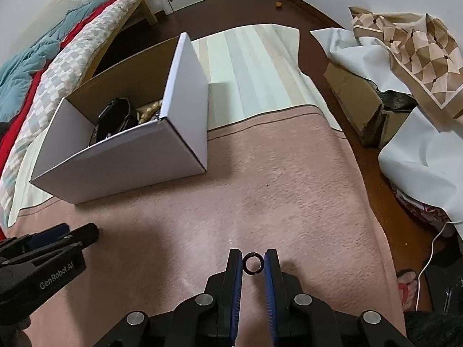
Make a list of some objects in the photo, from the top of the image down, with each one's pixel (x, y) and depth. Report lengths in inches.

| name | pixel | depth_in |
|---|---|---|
| brown cardboard box | [361, 106] | 20.6 |
| white cardboard box | [173, 146] | 5.6 |

